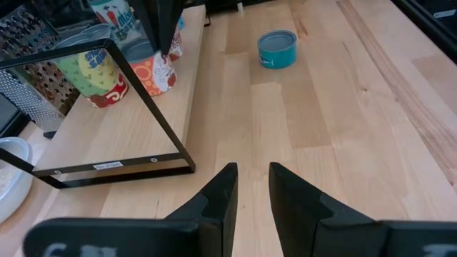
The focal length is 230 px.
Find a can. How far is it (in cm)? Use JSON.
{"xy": [151, 65], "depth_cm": 30.6}
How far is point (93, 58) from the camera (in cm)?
29.8
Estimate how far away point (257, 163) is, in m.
0.282
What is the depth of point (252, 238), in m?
0.233
